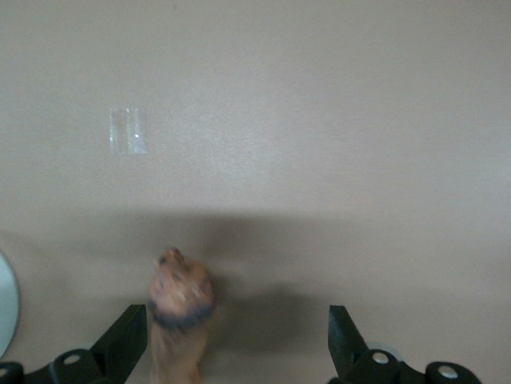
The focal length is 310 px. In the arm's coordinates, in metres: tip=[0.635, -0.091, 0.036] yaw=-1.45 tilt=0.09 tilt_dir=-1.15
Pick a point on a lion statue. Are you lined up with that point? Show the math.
Lion statue: at (179, 309)
Where the gripper would land: (237, 283)
Error right in the image ≈ -0.027 m
Error up in the image ≈ 0.012 m (measured in the arm's xy plane; from this camera angle, the point appears below the landing spot)
Image right, in the arm's axes = (cos(yaw), sin(yaw)) = (cos(-1.45), sin(-1.45)) = (0.121, -0.993)
Image up, in the arm's axes = (-sin(yaw), cos(yaw)) = (0.993, 0.121)
Move = error right · image right + error up · image up = -0.027 · (0.121, -0.993) + 0.012 · (0.993, 0.121) = (0.009, 0.028) m
Goal = tip + move = (0.635, -0.091) + (0.009, 0.028) = (0.644, -0.063) m
Distance to move = √(0.009² + 0.028²) = 0.029 m
Lined up (within 0.02 m)? 0.029 ≥ 0.02, so no
